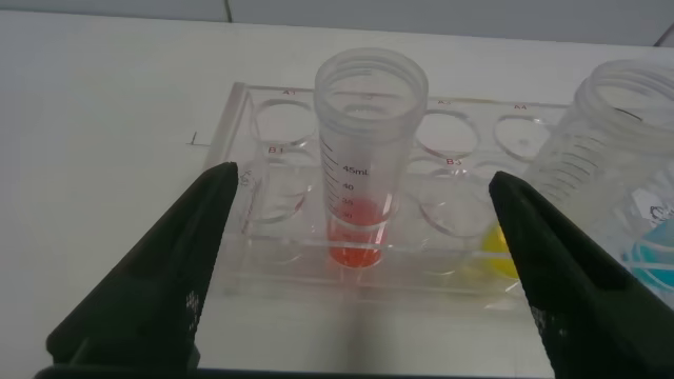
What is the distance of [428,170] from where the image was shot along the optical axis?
0.738 ft

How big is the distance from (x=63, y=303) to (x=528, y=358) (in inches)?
9.22

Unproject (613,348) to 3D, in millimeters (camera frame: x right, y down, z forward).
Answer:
(54, 30, 66)

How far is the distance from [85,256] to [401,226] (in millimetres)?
178

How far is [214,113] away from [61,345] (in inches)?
8.54

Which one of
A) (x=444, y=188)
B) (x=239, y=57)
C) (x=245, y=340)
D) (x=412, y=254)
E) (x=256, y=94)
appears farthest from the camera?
(x=239, y=57)

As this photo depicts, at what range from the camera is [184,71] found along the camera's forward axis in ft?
0.927

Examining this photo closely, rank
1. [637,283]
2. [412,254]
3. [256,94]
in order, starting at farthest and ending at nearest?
[256,94]
[412,254]
[637,283]

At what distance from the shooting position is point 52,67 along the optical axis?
281 mm

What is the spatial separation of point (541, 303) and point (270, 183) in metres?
0.164

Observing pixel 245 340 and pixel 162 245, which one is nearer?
pixel 162 245

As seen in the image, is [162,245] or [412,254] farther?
[412,254]

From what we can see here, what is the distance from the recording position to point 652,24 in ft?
0.984

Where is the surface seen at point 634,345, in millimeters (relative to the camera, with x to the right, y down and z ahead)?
(56, 28, 63)

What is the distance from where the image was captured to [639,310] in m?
0.070

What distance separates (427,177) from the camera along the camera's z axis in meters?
0.220

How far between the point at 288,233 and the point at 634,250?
0.577 ft

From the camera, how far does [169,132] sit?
0.799 feet

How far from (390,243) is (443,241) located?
3.2 centimetres

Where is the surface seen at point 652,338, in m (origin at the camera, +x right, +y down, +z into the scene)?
(0.060, 0.027, 0.064)

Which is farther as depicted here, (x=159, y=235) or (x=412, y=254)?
(x=412, y=254)

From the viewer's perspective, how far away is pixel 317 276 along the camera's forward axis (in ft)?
0.607

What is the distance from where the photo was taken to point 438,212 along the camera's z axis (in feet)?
0.667
